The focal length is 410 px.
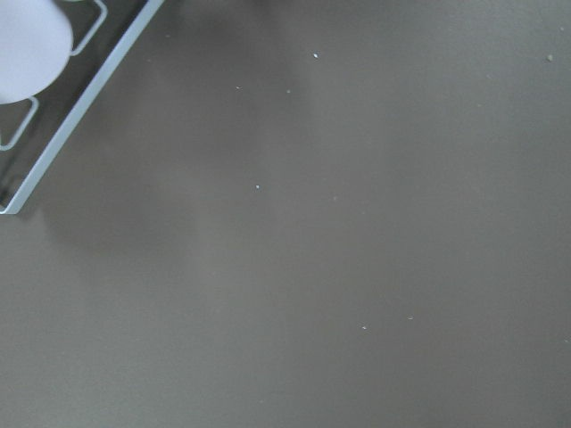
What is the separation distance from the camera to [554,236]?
31.7 centimetres

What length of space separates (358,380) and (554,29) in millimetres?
311

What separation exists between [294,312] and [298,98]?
16.4 cm

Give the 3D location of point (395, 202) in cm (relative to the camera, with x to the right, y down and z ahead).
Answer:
(8.4, -1.0, 31.7)

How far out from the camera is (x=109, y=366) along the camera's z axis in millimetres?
313

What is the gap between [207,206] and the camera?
31.7 centimetres

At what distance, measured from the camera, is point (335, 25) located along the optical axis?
0.321 metres

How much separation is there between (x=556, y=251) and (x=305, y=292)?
0.194 metres

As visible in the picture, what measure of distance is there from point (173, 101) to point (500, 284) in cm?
28.7

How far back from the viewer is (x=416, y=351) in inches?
12.35

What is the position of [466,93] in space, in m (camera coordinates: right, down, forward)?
(0.139, -0.095, 0.320)

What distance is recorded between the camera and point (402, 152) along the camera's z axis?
1.044 ft

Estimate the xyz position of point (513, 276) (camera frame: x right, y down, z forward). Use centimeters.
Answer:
(17.3, 4.6, 31.6)

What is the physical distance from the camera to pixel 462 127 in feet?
1.047

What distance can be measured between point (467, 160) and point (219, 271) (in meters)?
0.208

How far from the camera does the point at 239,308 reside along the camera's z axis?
0.315 metres

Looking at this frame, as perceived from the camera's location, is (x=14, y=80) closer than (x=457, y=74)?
Yes

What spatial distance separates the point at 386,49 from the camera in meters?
0.321

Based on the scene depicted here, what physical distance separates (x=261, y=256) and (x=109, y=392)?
0.506 feet
